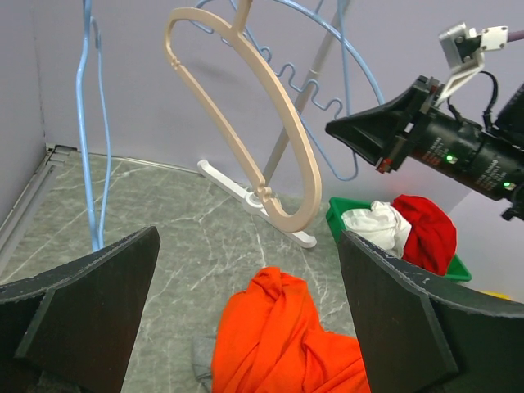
The forward distance from the fingertips along the gripper's pointing direction to the orange cloth near [273, 348] is 5.7 cm.
Relative to the end effector, the orange cloth near [273, 348] falls on the right.
